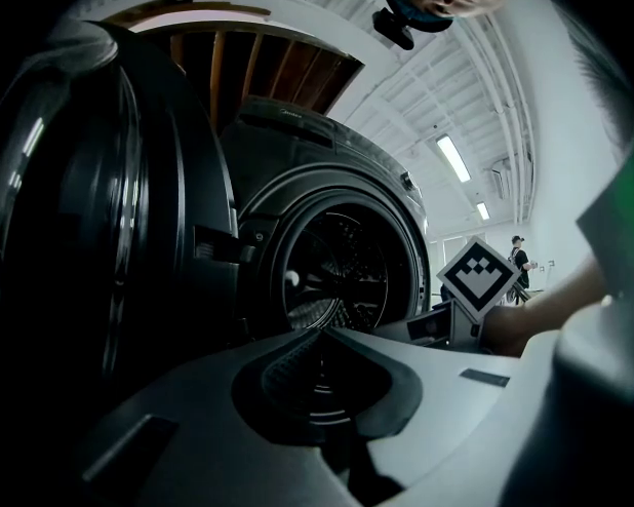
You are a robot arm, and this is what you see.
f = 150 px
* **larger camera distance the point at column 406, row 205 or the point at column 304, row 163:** The point at column 406, row 205
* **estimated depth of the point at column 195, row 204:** 11 centimeters
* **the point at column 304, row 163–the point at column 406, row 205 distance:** 29 centimeters
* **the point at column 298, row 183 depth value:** 23 centimeters
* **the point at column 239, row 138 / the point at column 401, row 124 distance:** 224 centimeters
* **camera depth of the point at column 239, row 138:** 20 centimeters
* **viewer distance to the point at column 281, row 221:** 22 centimeters
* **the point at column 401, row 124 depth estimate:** 146 centimeters
